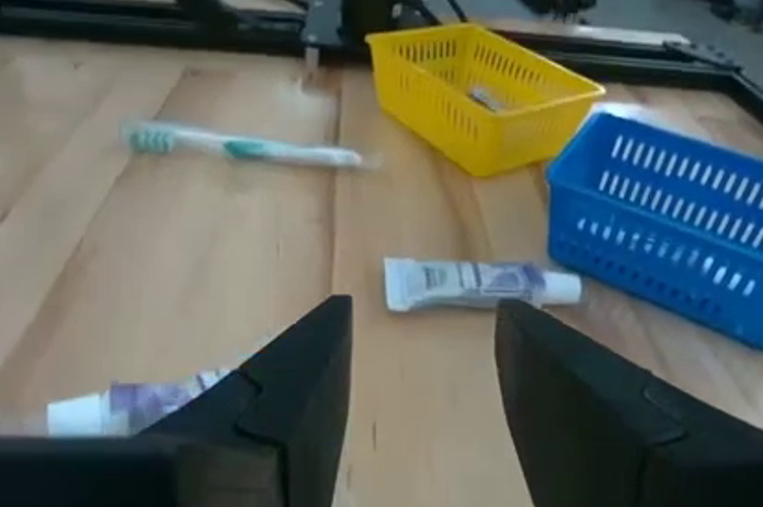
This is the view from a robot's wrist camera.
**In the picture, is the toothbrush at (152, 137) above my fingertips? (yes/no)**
Yes

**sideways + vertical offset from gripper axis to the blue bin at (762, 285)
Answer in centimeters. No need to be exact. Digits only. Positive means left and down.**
-17, 8

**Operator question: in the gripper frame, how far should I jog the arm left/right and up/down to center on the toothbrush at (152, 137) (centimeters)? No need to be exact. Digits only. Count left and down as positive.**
16, 4

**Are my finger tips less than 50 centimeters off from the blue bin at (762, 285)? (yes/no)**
Yes

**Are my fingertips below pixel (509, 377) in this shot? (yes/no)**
No

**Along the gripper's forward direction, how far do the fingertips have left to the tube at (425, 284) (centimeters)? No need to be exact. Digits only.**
18

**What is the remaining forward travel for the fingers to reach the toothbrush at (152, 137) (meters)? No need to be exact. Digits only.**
0.30

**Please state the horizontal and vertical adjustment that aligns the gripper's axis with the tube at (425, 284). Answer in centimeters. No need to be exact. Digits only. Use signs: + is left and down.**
-1, 8

